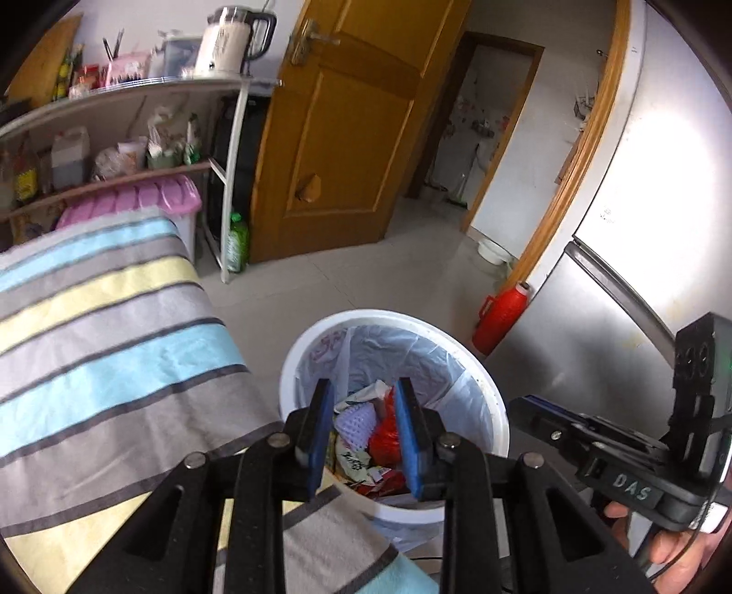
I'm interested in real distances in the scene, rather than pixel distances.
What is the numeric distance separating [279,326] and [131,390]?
2.614 feet

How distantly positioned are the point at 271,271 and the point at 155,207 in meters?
0.819

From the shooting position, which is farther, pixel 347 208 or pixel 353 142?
pixel 347 208

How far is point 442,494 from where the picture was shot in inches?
2.58

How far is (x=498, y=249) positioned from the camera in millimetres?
2050

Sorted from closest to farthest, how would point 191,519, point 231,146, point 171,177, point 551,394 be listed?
1. point 191,519
2. point 551,394
3. point 231,146
4. point 171,177

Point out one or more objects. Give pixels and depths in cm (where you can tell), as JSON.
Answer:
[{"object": "white foam net", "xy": [355, 423]}, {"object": "striped cloth", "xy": [105, 338]}, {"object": "red bag", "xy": [383, 441], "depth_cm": 34.2}, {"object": "pale plastic liner", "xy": [430, 361], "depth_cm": 36.5}, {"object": "red thermos", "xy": [499, 315], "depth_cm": 97.6}, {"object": "white trash bin", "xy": [497, 411], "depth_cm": 27.9}]

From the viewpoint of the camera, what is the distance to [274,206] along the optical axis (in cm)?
99.3

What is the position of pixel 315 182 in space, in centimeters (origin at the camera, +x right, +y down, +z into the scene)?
(-18.8, -52.9, 103.6)

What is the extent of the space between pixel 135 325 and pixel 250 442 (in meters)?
0.133

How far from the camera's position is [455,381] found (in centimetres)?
34.0

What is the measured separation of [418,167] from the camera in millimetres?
2483

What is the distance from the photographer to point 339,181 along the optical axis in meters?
1.114

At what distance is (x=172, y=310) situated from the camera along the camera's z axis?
192 millimetres

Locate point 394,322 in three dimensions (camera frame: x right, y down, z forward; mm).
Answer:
(40, 12, 348)

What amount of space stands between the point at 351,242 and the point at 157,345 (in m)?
1.333

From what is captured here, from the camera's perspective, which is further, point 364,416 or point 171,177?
point 171,177

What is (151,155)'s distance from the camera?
675 mm
